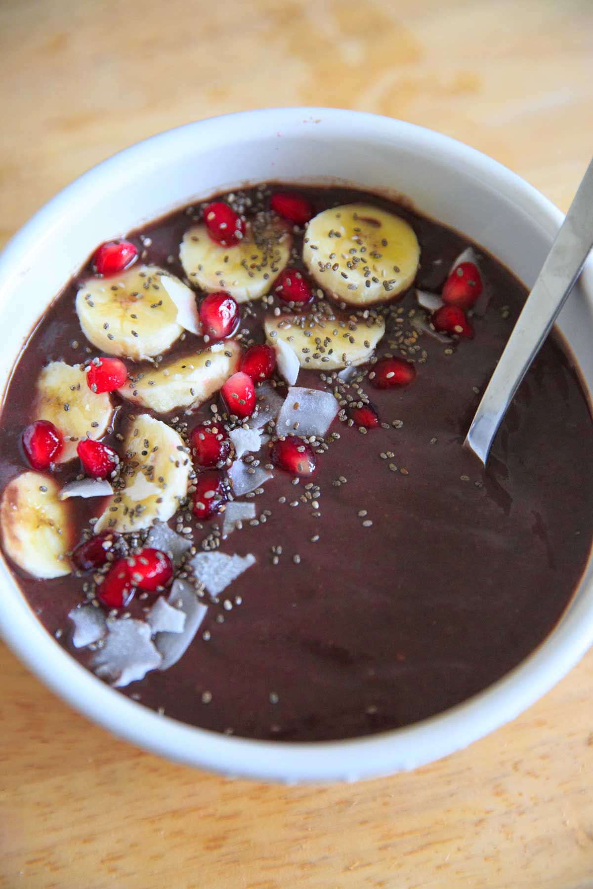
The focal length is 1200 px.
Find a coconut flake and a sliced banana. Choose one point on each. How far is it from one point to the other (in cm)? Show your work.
Coconut flake: pixel (190, 627), depth ≈ 26.5 cm
Sliced banana: pixel (185, 379), depth ≈ 28.8 cm
Gap in the image plane ≈ 5.7 cm
Depth gap = 28.8 − 26.5 = 2.3 cm
Total distance = √(gap in the image plane² + depth gap²) = √(5.7² + 2.3²) = 6.1 cm
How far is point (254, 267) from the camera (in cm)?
30.3
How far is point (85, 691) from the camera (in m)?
0.245
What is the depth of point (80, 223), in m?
0.289
